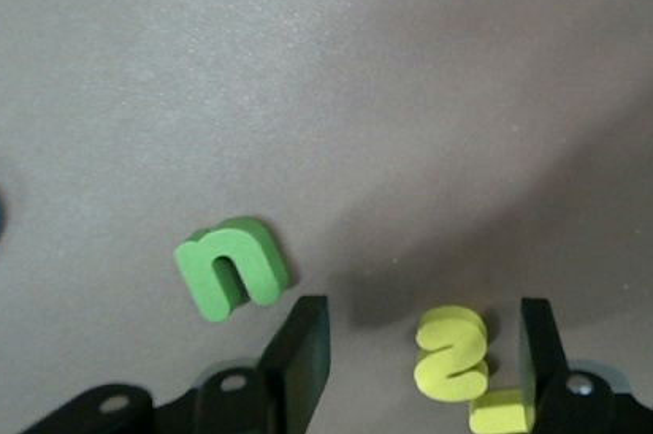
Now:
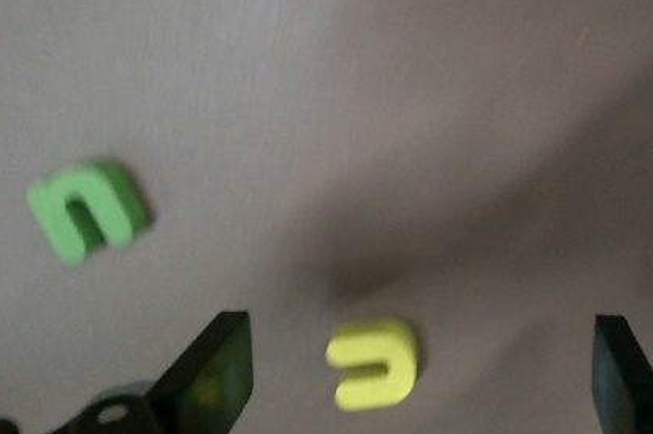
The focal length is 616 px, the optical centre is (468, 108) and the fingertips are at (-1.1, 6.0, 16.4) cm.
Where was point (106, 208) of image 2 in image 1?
[252, 263]
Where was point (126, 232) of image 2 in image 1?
[272, 289]
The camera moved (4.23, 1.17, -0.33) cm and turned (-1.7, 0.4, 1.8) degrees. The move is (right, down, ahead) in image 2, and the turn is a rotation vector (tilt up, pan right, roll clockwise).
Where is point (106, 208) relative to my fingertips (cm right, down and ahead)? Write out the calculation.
Same point in image 1: (252, 263)
Lens distortion: small
With the camera's turn undone = (252, 263) rotated by (1.7, -0.4, -1.8) degrees = (253, 251)
Disparity in x = 253 - 106 = 147 px
Pixels from centre = 253 - 468 = -215 px
Depth = (focal length * move right - pixels from centre * move ahead) / disparity = (616 * 4.23 - (-215) * (-0.33)) / 147 = (2605.68 - 70.95) / 147 = 2534.73 / 147 = 17.2 cm
Right of the camera = (x - centre x) * depth / focal length = (106 - 468) * 17.2 / 616 = -10.1 cm
Down from the camera = (y - centre y) * depth / focal length = (208 - 108) * 17.2 / 616 = 2.8 cm
From the fingertips = (right, down, depth) - fingertips = (-10.1, 2.8, 17.2) - (-1.1, 6.0, 16.4) = (-9.0, -3.2, 0.8) cm
Is that point where the fingertips would close? no
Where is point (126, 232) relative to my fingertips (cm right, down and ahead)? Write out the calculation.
Same point in image 1: (272, 289)
Lens distortion: small
With the camera's turn undone = (272, 289) rotated by (1.7, -0.4, -1.8) degrees = (274, 276)
Disparity in x = 274 - 126 = 148 px
Pixels from centre = 274 - 468 = -194 px
Depth = (focal length * move right - pixels from centre * move ahead) / disparity = (616 * 4.23 - (-194) * (-0.33)) / 148 = (2605.68 - 64.02) / 148 = 2541.66 / 148 = 17.2 cm
Right of the camera: about -9.7 cm
Down from the camera: about 3.5 cm
From the fingertips = (right, down, depth) - fingertips = (-9.7, 3.5, 17.2) - (-1.1, 6.0, 16.4) = (-8.6, -2.5, 0.8) cm
Is that point where the fingertips would close? no
